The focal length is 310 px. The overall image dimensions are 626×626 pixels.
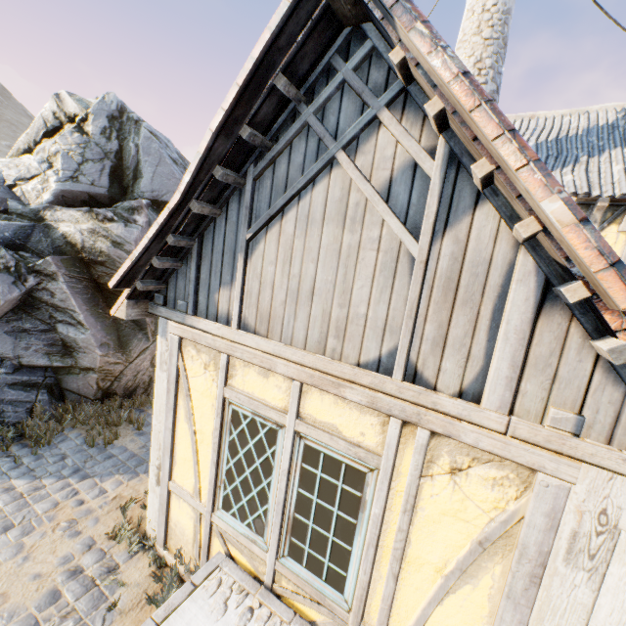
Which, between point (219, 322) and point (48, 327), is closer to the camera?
point (219, 322)

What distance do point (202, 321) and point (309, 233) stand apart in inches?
58.2

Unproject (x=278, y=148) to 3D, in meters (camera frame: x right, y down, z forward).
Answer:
(-0.29, -1.38, 2.61)

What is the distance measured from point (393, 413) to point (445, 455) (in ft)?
1.39

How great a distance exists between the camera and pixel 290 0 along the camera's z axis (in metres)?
1.93

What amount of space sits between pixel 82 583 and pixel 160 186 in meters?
7.54

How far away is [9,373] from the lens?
604 centimetres

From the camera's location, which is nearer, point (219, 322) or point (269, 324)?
point (269, 324)

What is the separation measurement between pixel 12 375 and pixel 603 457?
28.2ft

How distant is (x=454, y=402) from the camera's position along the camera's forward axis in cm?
205

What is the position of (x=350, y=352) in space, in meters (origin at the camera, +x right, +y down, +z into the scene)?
(0.30, 0.31, 2.46)

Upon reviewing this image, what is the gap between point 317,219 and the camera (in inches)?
99.2

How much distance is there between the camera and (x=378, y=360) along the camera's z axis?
7.71 ft

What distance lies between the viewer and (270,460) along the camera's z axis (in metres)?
2.93

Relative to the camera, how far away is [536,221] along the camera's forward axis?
5.14 feet

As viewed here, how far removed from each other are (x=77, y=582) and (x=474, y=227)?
209 inches

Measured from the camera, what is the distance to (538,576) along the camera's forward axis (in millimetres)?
1875

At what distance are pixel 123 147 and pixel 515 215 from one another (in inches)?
351

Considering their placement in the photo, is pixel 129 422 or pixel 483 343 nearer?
pixel 483 343

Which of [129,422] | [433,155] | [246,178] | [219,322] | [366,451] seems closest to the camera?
[433,155]

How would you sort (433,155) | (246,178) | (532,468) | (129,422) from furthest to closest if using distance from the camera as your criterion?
(129,422) > (246,178) > (433,155) > (532,468)

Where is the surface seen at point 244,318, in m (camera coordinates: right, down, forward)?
(-0.66, 0.05, 3.00)

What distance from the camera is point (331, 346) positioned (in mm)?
2541
